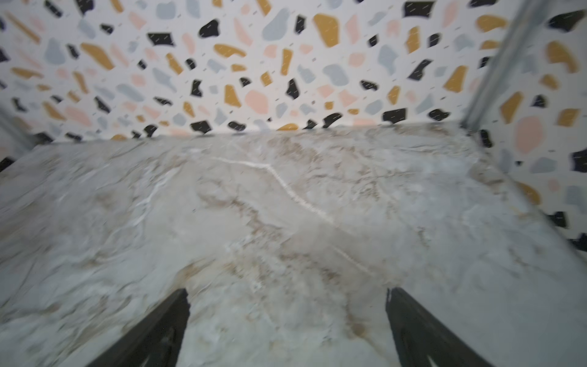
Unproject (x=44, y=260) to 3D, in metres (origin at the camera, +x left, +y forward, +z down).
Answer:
(0.395, 0.333, 0.119)

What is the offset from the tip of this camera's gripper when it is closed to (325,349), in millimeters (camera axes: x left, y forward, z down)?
(-41, 126, 118)

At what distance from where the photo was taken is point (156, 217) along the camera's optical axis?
368 mm

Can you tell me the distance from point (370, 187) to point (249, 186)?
22.2cm

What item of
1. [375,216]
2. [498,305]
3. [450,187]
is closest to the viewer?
[498,305]

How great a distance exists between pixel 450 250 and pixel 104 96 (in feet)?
2.55

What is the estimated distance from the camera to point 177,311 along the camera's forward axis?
3.33 inches

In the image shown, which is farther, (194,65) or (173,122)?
(173,122)

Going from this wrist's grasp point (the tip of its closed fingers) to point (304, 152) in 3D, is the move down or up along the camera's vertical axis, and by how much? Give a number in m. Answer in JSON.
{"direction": "up", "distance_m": 0.109}

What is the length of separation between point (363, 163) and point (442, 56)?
25.7 centimetres

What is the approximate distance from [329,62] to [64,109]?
0.69 metres

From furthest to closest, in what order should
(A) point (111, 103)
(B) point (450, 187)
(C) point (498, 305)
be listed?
(A) point (111, 103) → (B) point (450, 187) → (C) point (498, 305)

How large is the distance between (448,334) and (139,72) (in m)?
0.64

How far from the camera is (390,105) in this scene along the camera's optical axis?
1.581 feet

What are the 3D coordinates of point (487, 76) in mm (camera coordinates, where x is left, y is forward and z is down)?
(-398, 414, -197)

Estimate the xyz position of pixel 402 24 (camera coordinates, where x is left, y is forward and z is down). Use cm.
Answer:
(-21.1, 38.3, -27.3)

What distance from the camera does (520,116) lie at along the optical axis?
0.38 metres

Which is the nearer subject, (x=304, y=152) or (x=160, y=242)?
(x=160, y=242)

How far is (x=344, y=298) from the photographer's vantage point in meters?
0.25

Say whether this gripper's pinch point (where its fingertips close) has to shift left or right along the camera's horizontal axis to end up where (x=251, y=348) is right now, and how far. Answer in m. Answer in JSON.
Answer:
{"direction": "left", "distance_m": 0.040}

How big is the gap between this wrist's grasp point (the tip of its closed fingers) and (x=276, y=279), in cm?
19.5

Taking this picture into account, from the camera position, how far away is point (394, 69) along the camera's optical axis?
0.43 metres

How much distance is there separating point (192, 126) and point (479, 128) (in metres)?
0.70

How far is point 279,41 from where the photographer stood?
41.9 centimetres

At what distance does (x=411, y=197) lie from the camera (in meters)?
0.34

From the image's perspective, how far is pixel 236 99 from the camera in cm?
50.5
